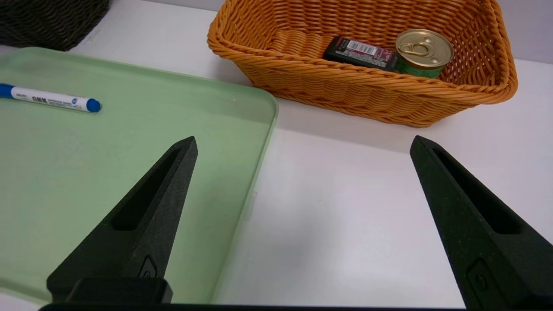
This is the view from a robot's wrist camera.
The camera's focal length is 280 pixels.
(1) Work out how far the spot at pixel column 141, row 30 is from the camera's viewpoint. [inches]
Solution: 16.8 inches
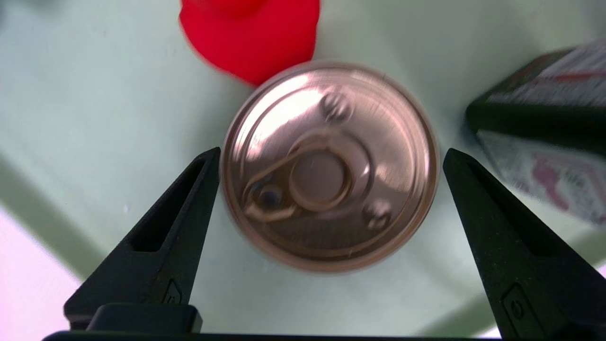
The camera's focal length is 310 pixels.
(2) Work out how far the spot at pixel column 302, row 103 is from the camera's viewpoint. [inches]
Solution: 3.9 inches
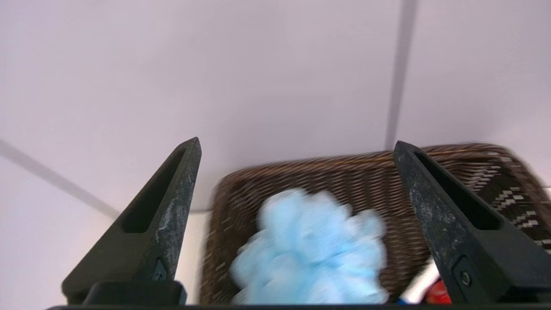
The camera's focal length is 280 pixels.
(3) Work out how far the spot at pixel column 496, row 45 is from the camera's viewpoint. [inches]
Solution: 7.2 inches
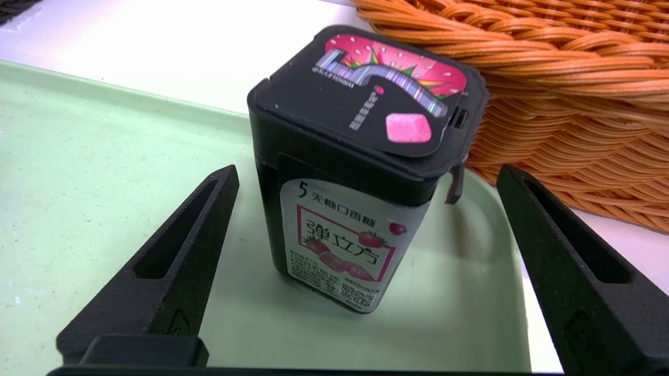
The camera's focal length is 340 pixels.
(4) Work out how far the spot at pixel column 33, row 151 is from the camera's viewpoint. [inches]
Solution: 6.1 inches
